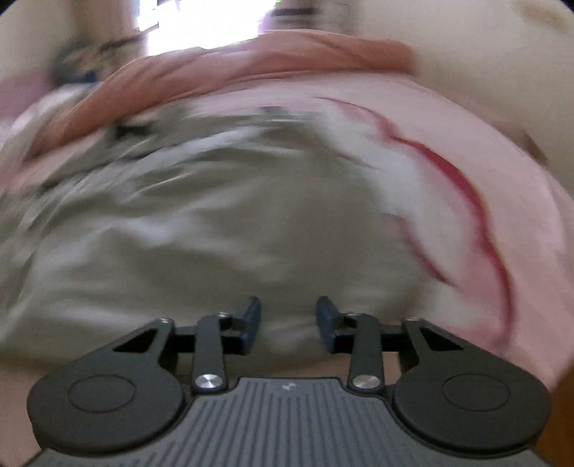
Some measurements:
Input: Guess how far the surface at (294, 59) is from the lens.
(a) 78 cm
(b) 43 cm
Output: a
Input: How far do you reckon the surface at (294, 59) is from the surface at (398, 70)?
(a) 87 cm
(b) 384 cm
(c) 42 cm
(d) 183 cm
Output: c
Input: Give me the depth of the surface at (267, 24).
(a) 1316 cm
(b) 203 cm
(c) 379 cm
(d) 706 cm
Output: b
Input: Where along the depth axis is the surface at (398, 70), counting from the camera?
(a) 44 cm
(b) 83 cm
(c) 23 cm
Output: b
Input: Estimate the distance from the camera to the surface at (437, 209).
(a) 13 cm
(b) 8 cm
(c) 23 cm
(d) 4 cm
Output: c
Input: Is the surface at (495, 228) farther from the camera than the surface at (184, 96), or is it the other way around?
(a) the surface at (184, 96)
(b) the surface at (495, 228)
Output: a
